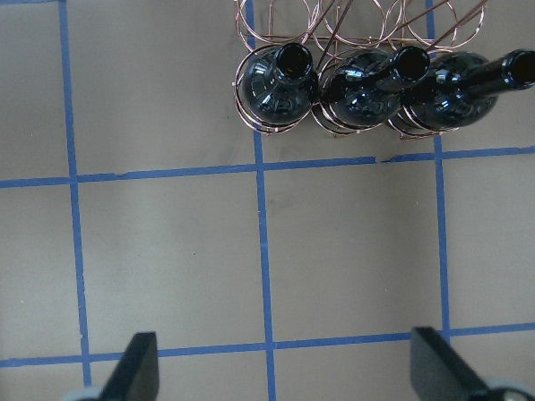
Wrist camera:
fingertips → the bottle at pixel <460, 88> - 12.2 inches.
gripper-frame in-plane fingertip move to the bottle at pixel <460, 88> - Right by 6.9 inches / up by 5.0 inches.
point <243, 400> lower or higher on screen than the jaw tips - Lower.
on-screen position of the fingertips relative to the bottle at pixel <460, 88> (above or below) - Below.
